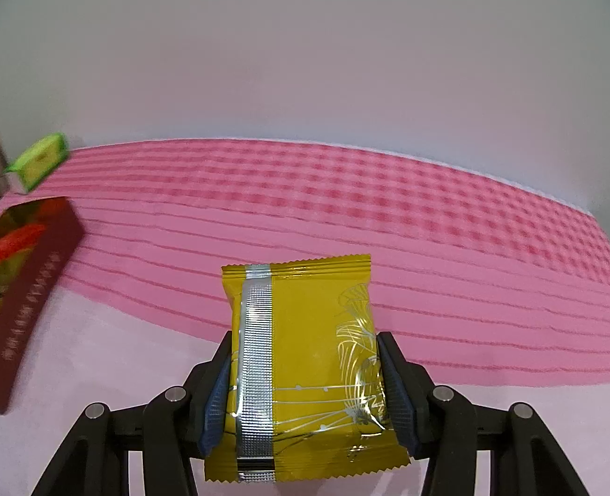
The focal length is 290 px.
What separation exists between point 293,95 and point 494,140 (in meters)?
0.272

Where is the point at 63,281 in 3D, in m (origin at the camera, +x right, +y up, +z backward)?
(-0.235, -0.028, -0.206)

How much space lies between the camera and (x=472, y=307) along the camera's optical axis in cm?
18.8

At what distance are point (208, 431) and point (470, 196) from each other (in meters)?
0.333

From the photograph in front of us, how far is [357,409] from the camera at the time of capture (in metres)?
0.084

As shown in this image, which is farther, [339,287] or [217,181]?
[217,181]

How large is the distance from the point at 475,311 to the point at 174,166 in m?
0.368

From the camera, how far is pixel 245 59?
31.1cm

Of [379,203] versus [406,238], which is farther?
[379,203]

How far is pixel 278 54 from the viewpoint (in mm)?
301

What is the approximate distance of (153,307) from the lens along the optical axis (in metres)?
0.190

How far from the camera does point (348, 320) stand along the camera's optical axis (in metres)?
0.108

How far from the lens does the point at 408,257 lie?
22.5 centimetres

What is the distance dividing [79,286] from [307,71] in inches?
13.54

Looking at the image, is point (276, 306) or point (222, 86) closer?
point (276, 306)

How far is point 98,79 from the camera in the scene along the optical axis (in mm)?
340

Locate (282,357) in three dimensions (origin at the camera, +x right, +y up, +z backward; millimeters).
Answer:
(-8, -38, -96)

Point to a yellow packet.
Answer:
(304, 367)
